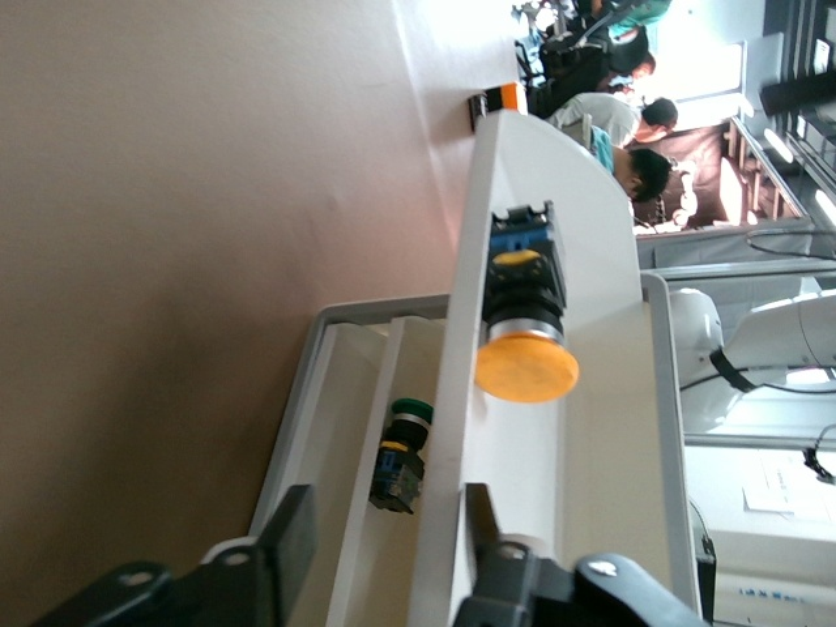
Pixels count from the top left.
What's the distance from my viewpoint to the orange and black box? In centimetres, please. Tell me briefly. 93.5 cm, roughly.
